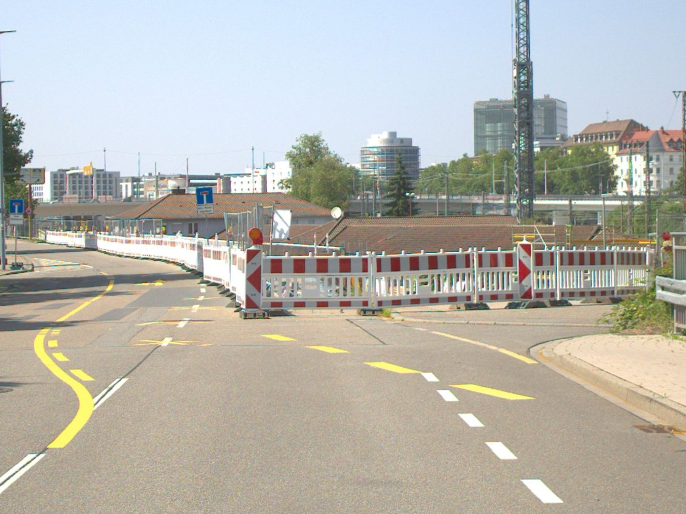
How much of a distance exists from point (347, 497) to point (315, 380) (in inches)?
315

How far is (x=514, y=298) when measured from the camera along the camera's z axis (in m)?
34.5

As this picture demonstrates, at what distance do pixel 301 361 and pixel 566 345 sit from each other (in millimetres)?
3868

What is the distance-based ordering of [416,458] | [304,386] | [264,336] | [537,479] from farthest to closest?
[264,336] → [304,386] → [416,458] → [537,479]

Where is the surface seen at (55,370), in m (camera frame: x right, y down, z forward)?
(-3.15, 1.23, 20.55)

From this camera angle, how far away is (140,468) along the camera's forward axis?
12.1 meters

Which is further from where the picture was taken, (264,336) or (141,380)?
(264,336)

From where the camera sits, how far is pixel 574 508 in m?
10.4

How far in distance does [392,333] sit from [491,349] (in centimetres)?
438

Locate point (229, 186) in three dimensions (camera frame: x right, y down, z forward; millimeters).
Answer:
(-3982, -2459, 65909)

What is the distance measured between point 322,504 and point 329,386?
758cm

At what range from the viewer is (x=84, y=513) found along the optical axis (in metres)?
10.4

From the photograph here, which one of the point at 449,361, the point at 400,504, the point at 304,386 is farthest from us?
the point at 449,361

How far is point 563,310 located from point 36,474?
69.5 ft

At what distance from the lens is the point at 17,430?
14456mm

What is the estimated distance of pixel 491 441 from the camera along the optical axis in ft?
44.7

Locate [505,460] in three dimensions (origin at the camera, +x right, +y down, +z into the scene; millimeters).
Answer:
(1064, 1329, 12403)

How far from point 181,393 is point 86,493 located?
6.53m

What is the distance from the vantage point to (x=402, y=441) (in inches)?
539

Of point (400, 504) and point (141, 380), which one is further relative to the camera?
point (141, 380)

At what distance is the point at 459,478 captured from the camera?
38.3 feet

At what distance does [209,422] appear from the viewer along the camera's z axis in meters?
14.9

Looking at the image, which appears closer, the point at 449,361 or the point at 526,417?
the point at 526,417
